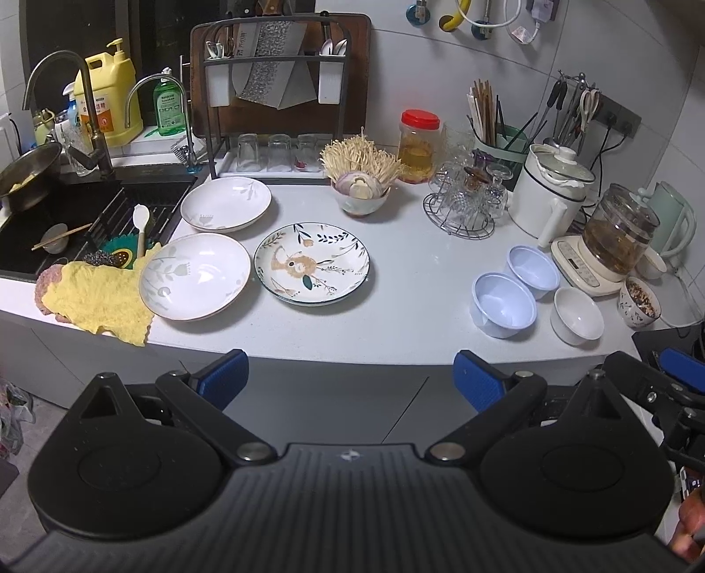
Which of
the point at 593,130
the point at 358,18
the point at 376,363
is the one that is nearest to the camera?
the point at 376,363

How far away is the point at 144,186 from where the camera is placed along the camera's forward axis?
2.341ft

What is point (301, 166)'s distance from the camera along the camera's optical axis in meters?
0.750

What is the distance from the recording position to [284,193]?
704 millimetres

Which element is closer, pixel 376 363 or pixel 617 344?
pixel 376 363

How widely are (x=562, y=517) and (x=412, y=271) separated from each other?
54.9cm

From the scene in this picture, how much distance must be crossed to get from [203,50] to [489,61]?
0.660 metres

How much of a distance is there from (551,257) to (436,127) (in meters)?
0.405

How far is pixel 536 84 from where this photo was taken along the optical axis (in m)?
0.671

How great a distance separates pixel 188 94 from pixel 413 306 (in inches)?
28.56

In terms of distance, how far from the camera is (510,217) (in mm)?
750

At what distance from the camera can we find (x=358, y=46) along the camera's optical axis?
0.611 m

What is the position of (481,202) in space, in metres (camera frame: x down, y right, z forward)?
(-0.149, 0.260, 0.618)

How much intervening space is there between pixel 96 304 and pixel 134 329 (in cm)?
10.0

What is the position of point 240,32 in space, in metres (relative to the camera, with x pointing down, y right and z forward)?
(-0.463, -0.212, 0.474)

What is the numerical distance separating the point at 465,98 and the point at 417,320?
600 millimetres

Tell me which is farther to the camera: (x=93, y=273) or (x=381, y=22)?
(x=381, y=22)

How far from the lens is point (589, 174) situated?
0.587 metres

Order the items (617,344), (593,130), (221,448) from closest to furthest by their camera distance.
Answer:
1. (221,448)
2. (617,344)
3. (593,130)

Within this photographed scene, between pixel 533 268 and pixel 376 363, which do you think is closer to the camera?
pixel 376 363

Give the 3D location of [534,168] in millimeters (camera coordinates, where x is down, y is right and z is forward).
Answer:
(-242, 407, 631)

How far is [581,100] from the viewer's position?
0.565 meters

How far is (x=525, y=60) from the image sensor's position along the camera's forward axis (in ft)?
2.060
